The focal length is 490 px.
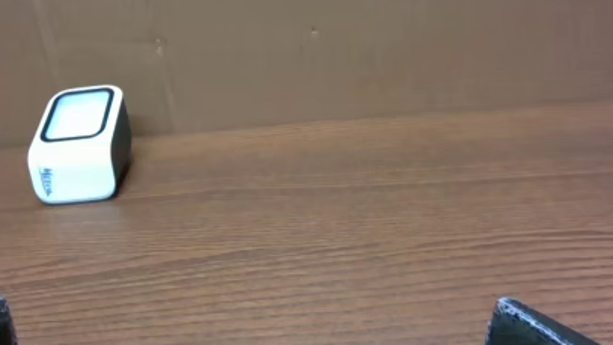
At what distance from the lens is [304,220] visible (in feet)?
1.46

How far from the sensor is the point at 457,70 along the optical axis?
60.9 cm

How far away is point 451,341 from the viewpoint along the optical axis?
0.32 m

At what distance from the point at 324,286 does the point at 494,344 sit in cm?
27.5

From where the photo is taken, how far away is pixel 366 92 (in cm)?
62.0

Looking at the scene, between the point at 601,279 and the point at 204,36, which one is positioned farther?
the point at 204,36

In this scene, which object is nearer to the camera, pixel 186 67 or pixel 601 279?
pixel 601 279

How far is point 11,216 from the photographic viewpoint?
480mm

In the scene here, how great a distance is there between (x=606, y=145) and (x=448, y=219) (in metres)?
0.22

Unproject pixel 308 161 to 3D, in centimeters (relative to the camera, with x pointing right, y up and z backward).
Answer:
(0.0, 1.2, -54.0)

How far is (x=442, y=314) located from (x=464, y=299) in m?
0.02

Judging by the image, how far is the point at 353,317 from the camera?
1.119ft

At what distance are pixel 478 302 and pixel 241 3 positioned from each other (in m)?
0.41

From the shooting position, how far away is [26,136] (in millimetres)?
641

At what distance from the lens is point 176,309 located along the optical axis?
0.35 m

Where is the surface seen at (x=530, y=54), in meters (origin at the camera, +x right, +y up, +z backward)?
(0.262, 0.140, -0.603)

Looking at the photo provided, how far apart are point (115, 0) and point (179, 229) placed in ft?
1.00

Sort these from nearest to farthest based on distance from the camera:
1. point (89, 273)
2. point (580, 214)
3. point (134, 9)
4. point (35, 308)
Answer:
point (35, 308) → point (89, 273) → point (580, 214) → point (134, 9)

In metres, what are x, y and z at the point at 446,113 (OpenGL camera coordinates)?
(0.171, 0.074, -0.627)

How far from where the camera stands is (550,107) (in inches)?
24.33

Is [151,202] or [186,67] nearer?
[151,202]

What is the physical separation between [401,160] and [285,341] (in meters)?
0.26

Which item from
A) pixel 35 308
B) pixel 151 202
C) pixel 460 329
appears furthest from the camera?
pixel 151 202
